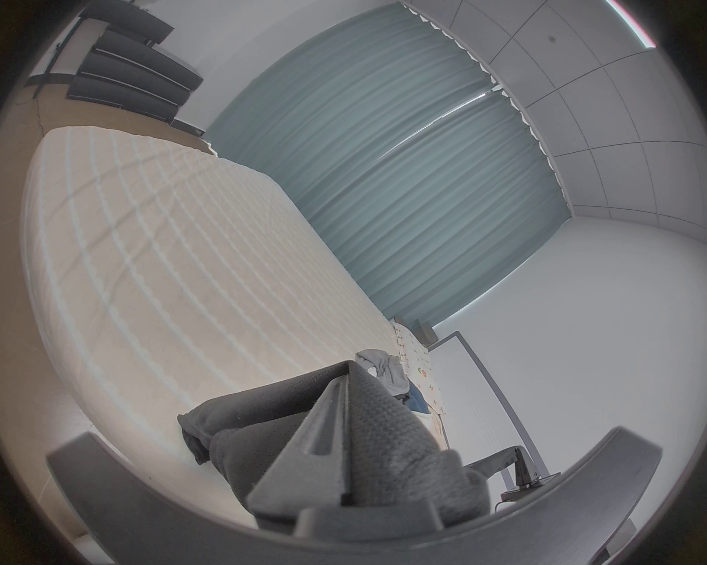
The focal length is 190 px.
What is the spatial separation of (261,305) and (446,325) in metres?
1.847

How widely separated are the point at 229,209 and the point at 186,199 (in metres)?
0.181

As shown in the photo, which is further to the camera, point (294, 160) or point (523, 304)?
point (294, 160)

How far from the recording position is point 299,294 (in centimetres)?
68.4

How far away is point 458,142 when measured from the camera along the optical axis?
137.6 cm

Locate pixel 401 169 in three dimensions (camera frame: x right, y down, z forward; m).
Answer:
(0.432, -0.999, 1.515)

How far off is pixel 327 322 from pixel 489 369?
3.934ft

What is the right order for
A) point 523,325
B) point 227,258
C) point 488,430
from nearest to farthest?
point 227,258 → point 488,430 → point 523,325

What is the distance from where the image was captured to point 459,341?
149.0 centimetres

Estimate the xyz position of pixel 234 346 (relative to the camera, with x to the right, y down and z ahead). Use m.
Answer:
(-0.240, 0.132, 0.339)

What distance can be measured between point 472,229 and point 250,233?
183.2 centimetres

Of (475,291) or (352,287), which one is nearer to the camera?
(352,287)

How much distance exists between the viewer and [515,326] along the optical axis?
119.1cm

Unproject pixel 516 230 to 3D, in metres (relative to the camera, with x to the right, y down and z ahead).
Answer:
(1.683, -0.530, 1.554)

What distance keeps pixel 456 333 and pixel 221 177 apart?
2.004 meters

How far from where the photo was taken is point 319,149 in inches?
59.78

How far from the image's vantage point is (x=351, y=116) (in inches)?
55.17

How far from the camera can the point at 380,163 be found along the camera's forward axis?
1.517 metres

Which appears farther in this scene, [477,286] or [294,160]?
[477,286]

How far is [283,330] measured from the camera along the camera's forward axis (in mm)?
499

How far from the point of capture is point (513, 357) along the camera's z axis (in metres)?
1.016

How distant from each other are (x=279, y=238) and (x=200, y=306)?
545 millimetres

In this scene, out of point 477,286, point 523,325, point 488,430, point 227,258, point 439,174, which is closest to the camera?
point 227,258
